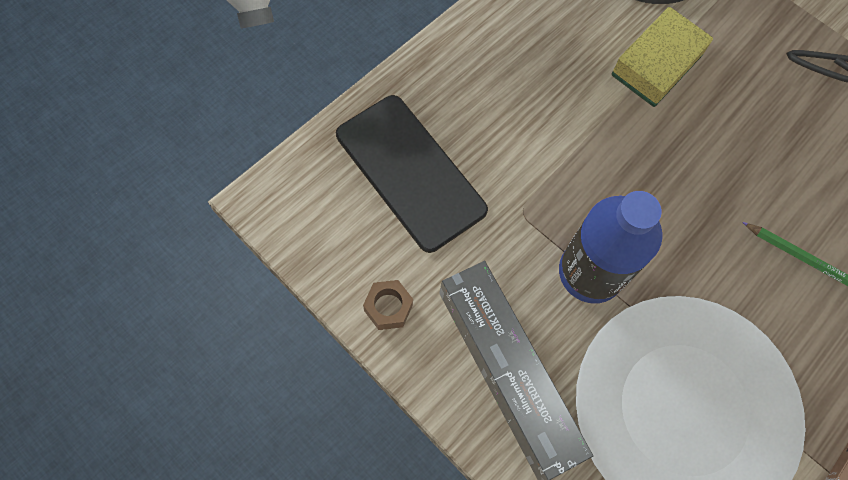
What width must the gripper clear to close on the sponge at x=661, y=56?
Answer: about 2.3 inches
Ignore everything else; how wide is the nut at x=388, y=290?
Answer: about 1.7 inches
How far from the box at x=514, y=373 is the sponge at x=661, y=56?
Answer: about 13.9 inches
